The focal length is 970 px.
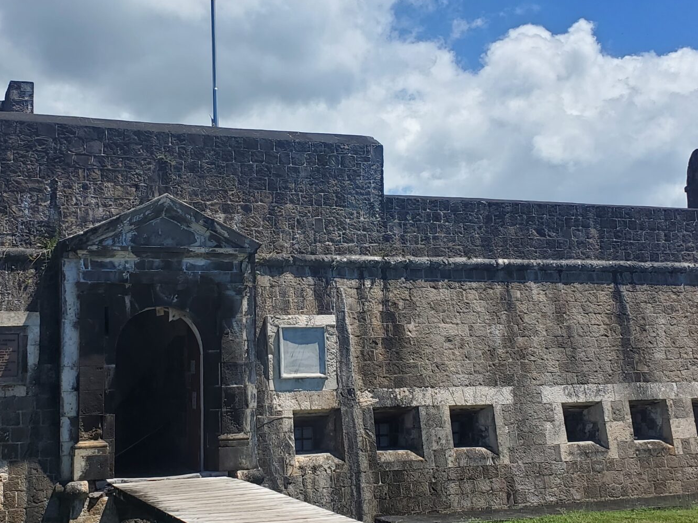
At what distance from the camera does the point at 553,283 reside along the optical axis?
17126 millimetres

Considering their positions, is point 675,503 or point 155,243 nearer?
point 155,243

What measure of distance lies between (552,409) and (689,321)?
3521mm

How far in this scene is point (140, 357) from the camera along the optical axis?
17268 mm

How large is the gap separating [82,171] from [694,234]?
11315 millimetres

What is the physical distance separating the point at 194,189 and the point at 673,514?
856 cm

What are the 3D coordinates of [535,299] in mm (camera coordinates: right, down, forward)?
(3196, 649, 16898)

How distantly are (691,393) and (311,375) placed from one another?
7289 mm

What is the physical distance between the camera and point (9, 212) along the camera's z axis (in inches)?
531

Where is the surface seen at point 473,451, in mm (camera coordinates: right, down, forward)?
(2012, 3073, 15815)

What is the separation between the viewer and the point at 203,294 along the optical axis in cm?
1379

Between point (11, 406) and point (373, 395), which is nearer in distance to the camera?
point (11, 406)

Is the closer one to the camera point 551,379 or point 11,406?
point 11,406

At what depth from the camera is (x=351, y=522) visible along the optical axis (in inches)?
409

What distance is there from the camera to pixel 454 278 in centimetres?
1637

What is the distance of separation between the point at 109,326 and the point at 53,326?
791mm

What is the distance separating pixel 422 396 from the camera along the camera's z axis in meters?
15.6

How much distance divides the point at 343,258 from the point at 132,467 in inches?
206

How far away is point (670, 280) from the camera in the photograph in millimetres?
18163

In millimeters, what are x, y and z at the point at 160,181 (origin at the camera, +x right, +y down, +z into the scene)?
(-2827, -1200, 14411)

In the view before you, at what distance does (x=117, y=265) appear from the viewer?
13357mm
